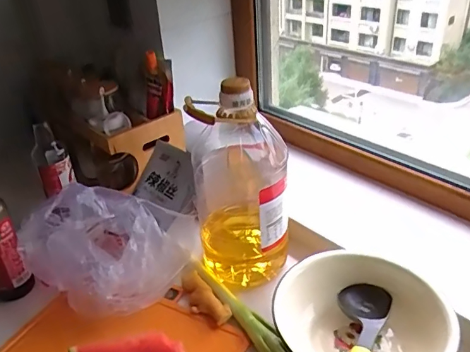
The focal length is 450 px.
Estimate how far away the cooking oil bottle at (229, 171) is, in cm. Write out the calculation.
Edge pixels: (226, 77), (257, 285)
Actual size ≈ 32.9 cm
Size in pixels = √((257 − 226)² + (285 − 77)²) = 210 px
Depth = focal length × actual size / size in pixels = 450 × 32.9 / 210 = 70.5 cm
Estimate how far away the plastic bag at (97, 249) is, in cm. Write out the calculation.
Edge pixels: (18, 248), (197, 248)
Actual size ≈ 28.6 cm
Size in pixels = 197 − 18 = 179 px
Depth = focal length × actual size / size in pixels = 450 × 28.6 / 179 = 71.9 cm
